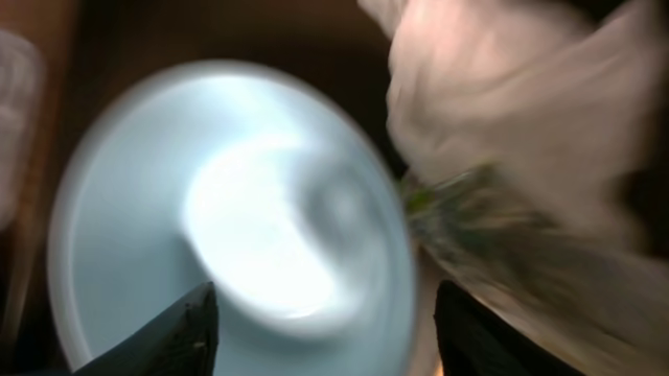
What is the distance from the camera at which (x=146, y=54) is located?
0.17m

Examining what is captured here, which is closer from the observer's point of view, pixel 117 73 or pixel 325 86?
pixel 325 86

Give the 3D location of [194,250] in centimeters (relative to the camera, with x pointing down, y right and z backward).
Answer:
(2.9, -6.2, -15.4)

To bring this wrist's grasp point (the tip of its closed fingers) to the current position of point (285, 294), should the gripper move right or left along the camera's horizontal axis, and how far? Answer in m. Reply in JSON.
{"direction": "left", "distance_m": 0.019}

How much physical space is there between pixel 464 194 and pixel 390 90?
1.93 inches

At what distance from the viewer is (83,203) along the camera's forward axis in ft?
0.46

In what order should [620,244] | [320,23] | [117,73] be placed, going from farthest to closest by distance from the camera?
1. [117,73]
2. [320,23]
3. [620,244]

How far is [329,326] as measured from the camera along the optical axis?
0.14 m

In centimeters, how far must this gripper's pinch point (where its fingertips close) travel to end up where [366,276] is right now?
4.1

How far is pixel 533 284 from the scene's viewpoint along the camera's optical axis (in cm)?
11.9

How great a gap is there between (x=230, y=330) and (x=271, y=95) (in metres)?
0.10

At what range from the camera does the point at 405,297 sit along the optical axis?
0.13 meters

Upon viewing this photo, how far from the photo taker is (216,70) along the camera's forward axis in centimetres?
15.5

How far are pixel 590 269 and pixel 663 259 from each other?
0.02m

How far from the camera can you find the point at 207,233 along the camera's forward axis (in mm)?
154

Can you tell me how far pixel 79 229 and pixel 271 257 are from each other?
0.08 metres

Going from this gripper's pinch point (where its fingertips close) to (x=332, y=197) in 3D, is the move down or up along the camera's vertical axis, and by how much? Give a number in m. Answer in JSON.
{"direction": "up", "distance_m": 0.030}

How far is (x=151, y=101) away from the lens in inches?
5.85

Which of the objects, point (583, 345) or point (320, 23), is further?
point (320, 23)

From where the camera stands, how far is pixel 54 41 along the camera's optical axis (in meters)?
0.19

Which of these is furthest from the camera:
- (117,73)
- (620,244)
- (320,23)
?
(117,73)

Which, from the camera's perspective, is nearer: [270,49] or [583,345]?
[583,345]

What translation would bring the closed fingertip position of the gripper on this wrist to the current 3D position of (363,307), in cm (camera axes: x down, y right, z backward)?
(1.3, 1.3, -3.9)

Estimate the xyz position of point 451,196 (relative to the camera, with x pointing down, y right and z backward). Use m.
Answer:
(0.004, 0.045, -0.126)

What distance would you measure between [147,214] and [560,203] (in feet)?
0.55

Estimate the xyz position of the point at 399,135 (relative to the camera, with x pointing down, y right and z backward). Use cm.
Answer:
(-2.0, 2.7, -13.3)

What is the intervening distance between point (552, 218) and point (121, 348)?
130 millimetres
